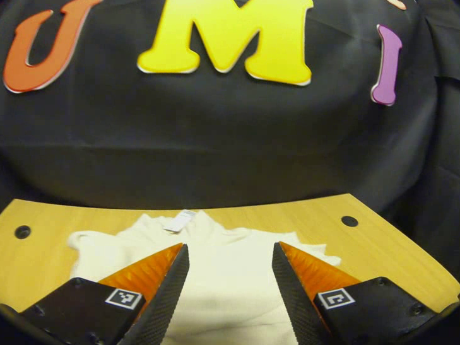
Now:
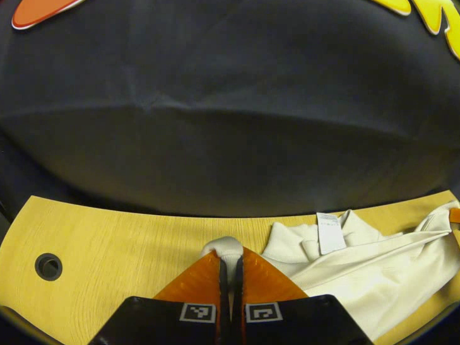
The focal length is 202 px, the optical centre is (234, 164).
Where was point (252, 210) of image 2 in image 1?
[134, 207]
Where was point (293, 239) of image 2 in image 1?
[151, 221]
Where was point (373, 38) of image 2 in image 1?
[165, 109]
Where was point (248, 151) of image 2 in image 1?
[120, 173]
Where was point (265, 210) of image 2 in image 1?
[141, 207]
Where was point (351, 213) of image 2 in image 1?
[201, 211]
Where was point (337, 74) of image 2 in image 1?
[148, 133]
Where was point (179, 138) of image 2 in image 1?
[93, 167]
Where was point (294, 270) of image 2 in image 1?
[143, 233]
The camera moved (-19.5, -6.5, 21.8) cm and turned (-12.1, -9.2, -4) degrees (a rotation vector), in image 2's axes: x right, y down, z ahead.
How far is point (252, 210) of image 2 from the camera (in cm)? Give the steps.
Match in image 1: (134, 207)
Lens distortion: too large to triangulate
Estimated depth ≈ 26.4 cm
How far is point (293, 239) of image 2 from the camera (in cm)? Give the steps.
Match in image 1: (151, 221)
Lens distortion: too large to triangulate
Estimated depth ≈ 22.9 cm
